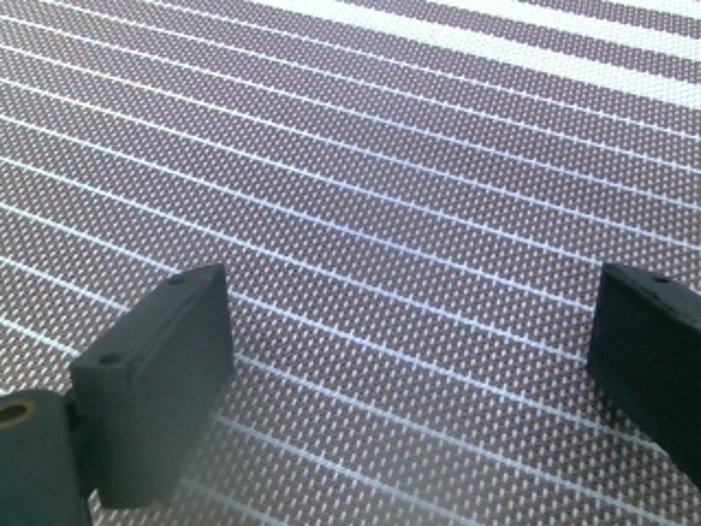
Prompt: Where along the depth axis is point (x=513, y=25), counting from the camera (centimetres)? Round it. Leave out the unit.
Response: 16

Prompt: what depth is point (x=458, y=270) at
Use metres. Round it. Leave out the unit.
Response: 0.11

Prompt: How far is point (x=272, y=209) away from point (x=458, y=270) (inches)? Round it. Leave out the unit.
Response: 2

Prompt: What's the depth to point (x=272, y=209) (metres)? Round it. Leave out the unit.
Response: 0.12

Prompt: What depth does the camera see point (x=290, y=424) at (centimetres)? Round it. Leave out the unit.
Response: 10

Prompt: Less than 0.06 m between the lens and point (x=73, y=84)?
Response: No

